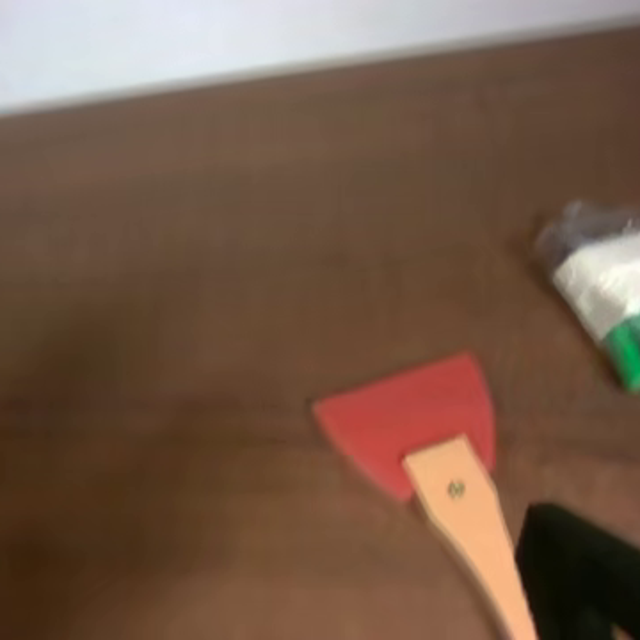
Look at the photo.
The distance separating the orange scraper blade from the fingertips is 25 centimetres.
